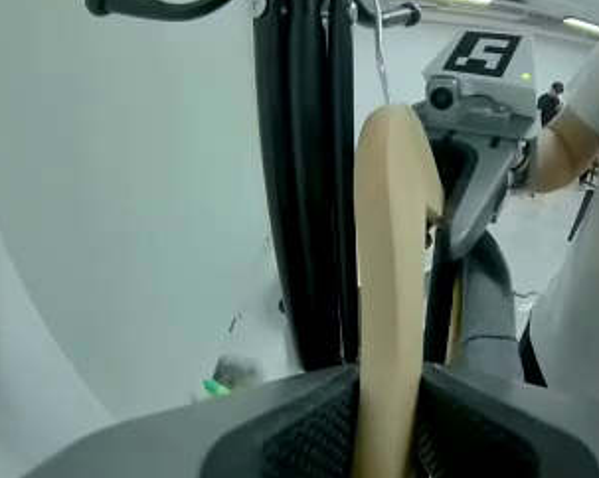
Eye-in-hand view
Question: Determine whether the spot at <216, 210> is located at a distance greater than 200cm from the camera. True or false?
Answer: false

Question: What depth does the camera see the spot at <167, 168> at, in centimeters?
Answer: About 80.9cm.

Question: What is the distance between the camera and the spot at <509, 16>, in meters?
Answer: That's 3.459m.

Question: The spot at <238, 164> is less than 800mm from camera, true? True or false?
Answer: false

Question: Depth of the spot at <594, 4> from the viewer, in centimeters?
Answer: Close to 232.9cm.

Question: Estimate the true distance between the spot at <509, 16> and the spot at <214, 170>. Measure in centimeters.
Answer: I get 562.4cm.

